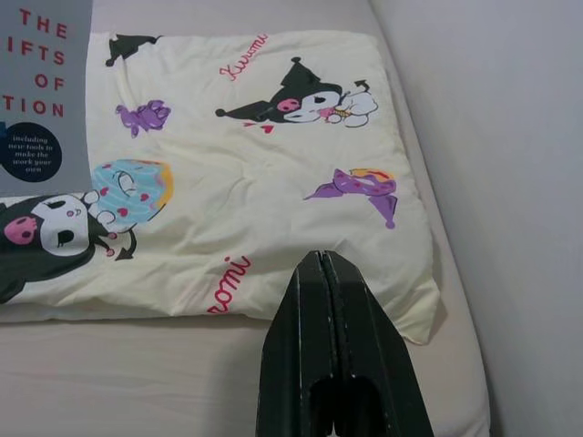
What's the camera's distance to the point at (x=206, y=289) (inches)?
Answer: The depth of the point at (x=206, y=289) is 17.0 inches.
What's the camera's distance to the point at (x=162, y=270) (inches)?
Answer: The depth of the point at (x=162, y=270) is 17.6 inches.
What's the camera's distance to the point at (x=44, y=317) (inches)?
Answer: The depth of the point at (x=44, y=317) is 17.5 inches.
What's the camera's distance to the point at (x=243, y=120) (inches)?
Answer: The depth of the point at (x=243, y=120) is 24.9 inches.
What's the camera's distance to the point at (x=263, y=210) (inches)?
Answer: The depth of the point at (x=263, y=210) is 18.6 inches.
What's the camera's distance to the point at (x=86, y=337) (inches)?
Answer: The depth of the point at (x=86, y=337) is 17.5 inches.
